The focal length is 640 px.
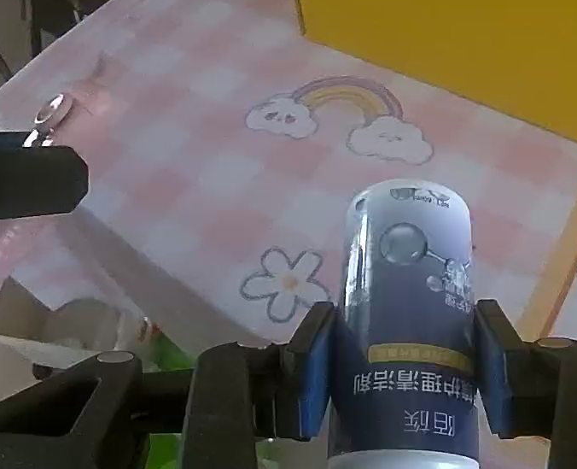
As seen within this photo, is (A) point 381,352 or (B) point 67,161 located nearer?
(A) point 381,352

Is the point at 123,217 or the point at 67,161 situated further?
the point at 123,217

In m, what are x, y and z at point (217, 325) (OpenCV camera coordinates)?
(-0.033, 0.042, 0.289)

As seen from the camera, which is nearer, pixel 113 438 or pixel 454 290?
pixel 113 438

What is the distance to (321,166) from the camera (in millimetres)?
323

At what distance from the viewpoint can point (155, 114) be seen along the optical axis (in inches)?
14.47

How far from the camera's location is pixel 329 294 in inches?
11.05

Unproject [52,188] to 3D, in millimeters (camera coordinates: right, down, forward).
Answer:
(-66, -11, 168)

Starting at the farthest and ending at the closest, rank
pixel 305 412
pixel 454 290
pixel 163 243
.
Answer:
1. pixel 163 243
2. pixel 454 290
3. pixel 305 412

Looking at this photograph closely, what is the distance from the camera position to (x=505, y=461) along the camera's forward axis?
0.22 metres

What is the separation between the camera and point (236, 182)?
1.073ft

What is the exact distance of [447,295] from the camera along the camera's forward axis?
13.0 centimetres

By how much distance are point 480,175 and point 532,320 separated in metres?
0.08

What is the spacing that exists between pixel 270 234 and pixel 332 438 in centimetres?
18.6

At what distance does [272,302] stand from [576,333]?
13.2 cm

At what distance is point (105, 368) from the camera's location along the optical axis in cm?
9.4

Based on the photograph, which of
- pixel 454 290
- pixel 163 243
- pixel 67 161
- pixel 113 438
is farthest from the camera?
pixel 163 243

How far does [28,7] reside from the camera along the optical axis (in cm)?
128.1

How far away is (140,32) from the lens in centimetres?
42.0

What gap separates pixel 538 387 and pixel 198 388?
0.172 ft

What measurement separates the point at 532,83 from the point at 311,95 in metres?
0.12

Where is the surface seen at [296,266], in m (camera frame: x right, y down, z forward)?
(0.004, 0.015, 0.292)

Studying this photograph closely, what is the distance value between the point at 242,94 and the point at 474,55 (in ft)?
0.44
